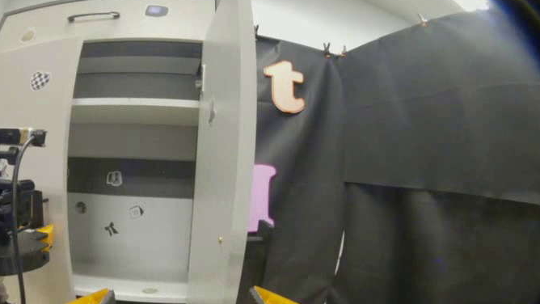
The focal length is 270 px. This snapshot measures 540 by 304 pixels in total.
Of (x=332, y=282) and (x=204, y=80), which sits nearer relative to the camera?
(x=204, y=80)

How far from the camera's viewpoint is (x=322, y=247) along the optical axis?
120.1cm

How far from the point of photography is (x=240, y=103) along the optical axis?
226 mm

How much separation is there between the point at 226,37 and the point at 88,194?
687mm

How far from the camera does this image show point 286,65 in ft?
4.026

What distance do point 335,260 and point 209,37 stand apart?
4.110 feet

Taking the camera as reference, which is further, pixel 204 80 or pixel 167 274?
pixel 167 274

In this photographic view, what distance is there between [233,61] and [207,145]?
17.0 centimetres

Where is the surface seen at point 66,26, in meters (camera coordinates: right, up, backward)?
(-0.388, 0.345, -0.374)

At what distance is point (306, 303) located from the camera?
45.77 inches

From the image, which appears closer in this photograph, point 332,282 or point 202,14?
point 202,14

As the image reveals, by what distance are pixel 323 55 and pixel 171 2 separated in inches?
40.75

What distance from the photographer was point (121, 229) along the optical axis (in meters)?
0.670

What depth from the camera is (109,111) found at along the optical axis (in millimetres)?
472

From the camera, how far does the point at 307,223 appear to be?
1.179 metres

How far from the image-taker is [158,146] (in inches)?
28.49

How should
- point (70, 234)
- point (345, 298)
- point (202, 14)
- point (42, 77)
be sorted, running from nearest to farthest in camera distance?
point (42, 77) < point (202, 14) < point (70, 234) < point (345, 298)

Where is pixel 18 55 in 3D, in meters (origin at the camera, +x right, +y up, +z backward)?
(-0.485, 0.280, -0.322)

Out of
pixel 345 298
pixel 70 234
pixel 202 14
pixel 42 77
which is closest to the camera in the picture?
pixel 42 77

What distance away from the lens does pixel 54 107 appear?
348 millimetres

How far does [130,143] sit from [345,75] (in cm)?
114.4

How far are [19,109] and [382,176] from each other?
4.043 ft

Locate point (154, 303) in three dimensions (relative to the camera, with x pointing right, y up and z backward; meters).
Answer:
(-0.285, -0.466, -0.534)
